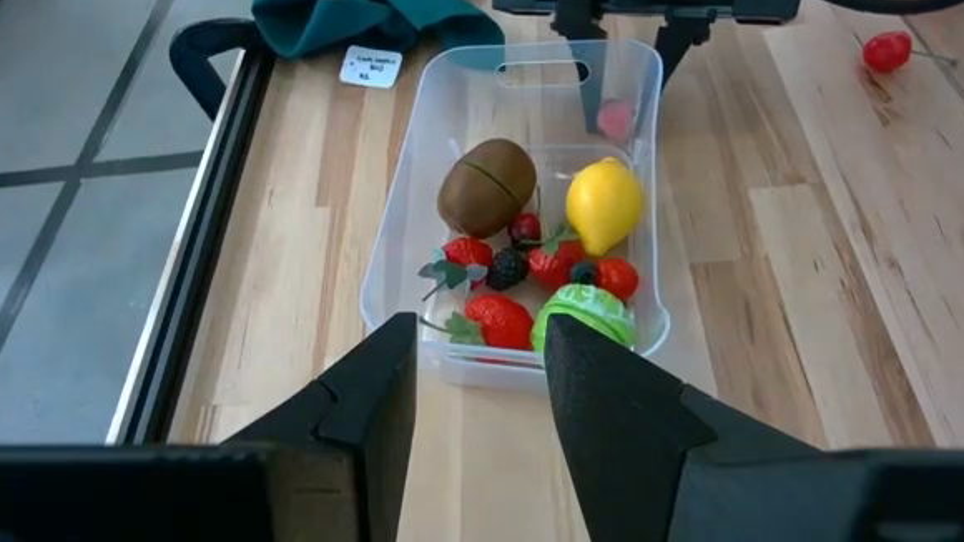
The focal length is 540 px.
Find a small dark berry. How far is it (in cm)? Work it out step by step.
Location: (507, 273)
Edges: (489, 287), (521, 255)
Size in the image = sqrt((521 - 489)**2 + (287 - 255)**2) = 45 px
Physical size ~ 2.6 cm
Distance from the camera = focal length * physical size / size in the image = 540 * 2.6 / 45 = 31.2 cm
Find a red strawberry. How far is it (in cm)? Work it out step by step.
Location: (617, 276)
Edges: (597, 264), (635, 288)
Size in the image = sqrt((635 - 597)**2 + (288 - 264)**2) = 45 px
Physical size ~ 2.5 cm
Distance from the camera = focal length * physical size / size in the image = 540 * 2.5 / 45 = 30.0 cm
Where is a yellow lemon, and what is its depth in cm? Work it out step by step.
Location: (602, 202)
Edges: (571, 226), (636, 182)
Size in the image = sqrt((636 - 571)**2 + (226 - 182)**2) = 78 px
Physical size ~ 4.3 cm
Distance from the camera = focal length * physical size / size in the image = 540 * 4.3 / 78 = 29.8 cm
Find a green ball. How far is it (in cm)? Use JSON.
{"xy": [584, 301], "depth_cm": 25.6}
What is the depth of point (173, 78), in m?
2.054
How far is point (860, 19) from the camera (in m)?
0.381
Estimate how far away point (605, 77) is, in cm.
33.6
